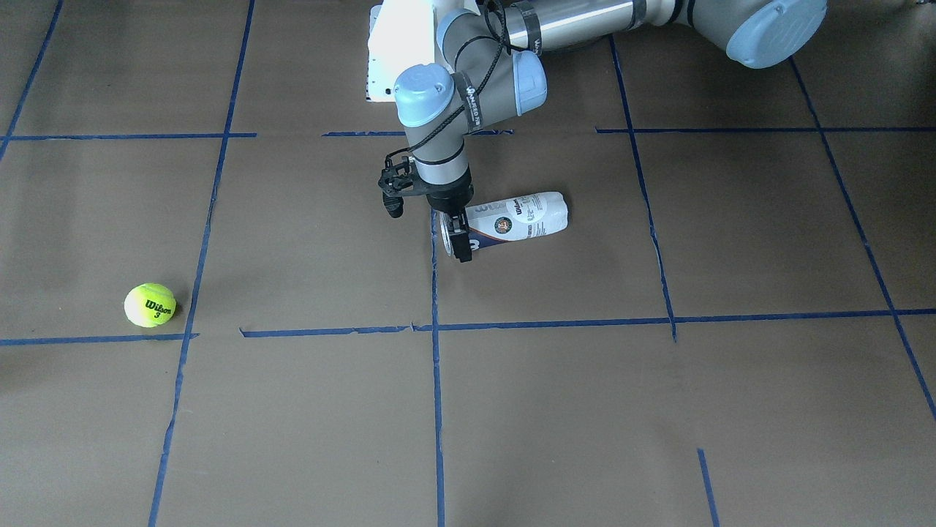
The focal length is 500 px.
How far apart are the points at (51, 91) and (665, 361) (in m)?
1.257
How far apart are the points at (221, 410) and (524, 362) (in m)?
0.473
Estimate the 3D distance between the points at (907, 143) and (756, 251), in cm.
46.1
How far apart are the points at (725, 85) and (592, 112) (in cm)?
30.7
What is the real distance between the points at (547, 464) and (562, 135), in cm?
61.7
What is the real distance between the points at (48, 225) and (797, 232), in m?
1.343
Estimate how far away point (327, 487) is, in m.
0.730
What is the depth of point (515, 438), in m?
0.768
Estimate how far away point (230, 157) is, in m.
0.954
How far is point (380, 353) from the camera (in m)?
0.812
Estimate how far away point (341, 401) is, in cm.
77.9
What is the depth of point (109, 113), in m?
0.978
